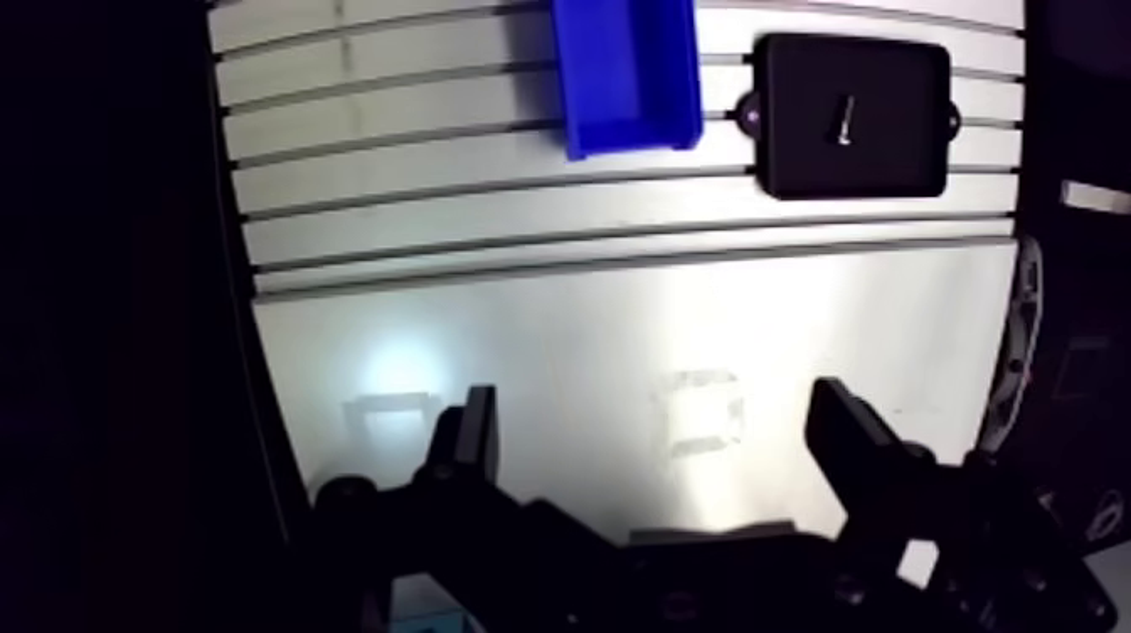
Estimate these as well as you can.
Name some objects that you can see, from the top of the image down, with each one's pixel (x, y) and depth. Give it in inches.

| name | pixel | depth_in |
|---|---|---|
| blue plastic bin | [628, 69] | 19.9 |
| black plastic tray | [840, 117] | 20.4 |

